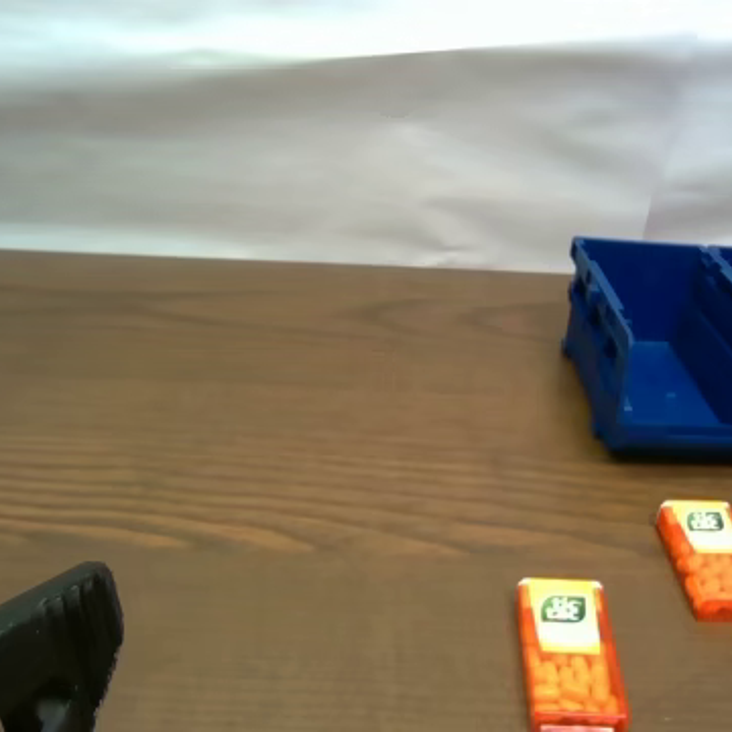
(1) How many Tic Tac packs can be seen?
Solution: There are two Tic Tac packs.
(2) Do you need to move left to be aligned with the orange box @ (570, 651)?
Solution: no
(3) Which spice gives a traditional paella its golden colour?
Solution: Saffron
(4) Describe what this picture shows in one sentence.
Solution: A brown wood-grain table holds two orange Tic Tac packs and a blue plastic bin on the right, with a pale sheet behind and part of a black gripper at the lower left.
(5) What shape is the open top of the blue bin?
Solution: Roughly rectangular
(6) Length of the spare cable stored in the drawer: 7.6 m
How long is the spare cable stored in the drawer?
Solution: 7.6 m
